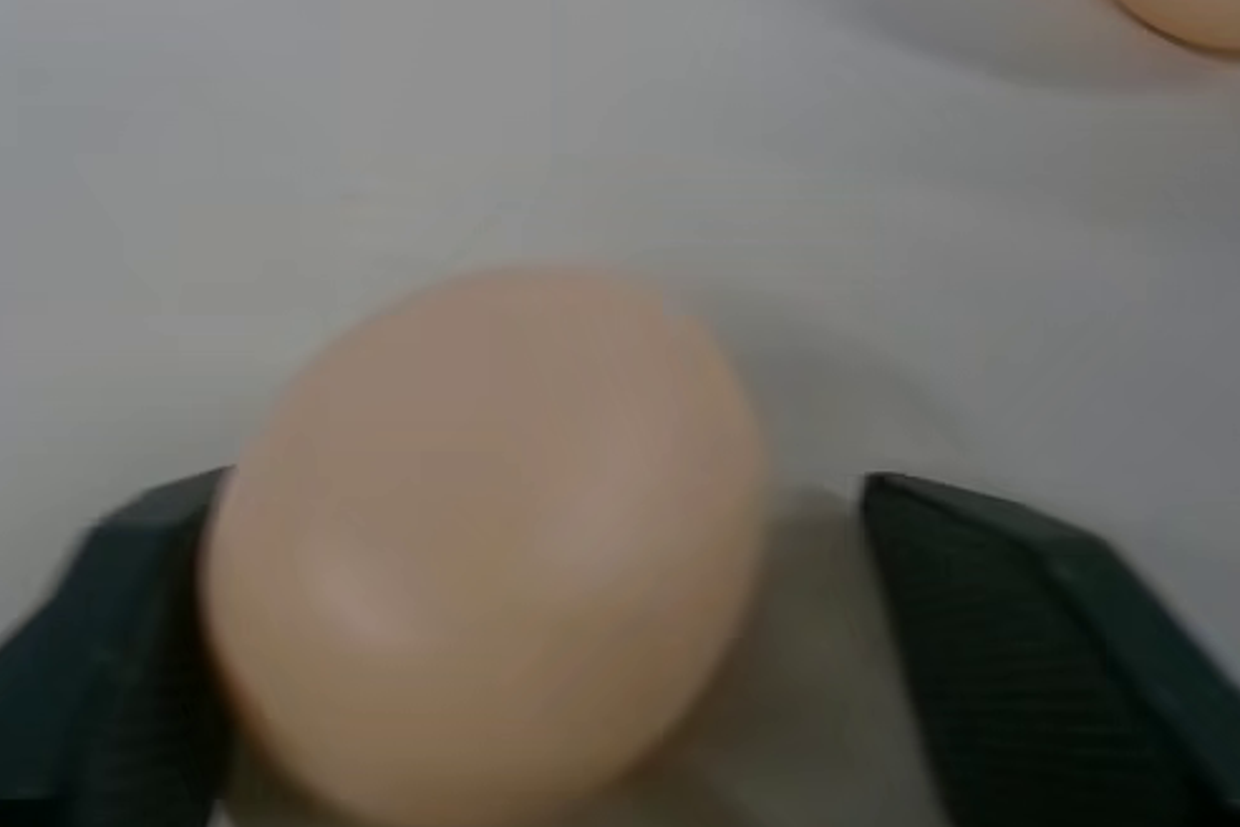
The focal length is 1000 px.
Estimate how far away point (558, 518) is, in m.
0.070
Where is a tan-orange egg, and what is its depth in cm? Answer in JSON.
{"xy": [482, 568], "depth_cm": 7.0}
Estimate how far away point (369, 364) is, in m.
0.081
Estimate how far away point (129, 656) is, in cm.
6.6
